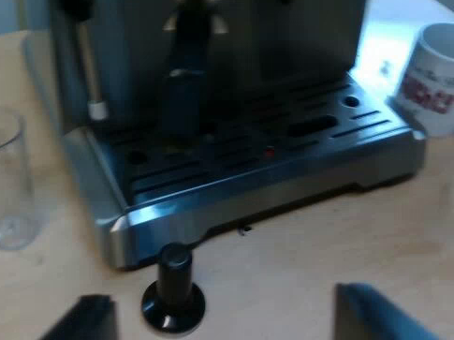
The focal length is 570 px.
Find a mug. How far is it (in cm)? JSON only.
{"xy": [442, 78], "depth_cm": 56.3}
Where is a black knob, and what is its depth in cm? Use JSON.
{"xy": [173, 289], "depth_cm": 40.2}
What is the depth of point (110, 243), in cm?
43.7
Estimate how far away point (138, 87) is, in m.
0.48
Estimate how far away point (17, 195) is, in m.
0.44
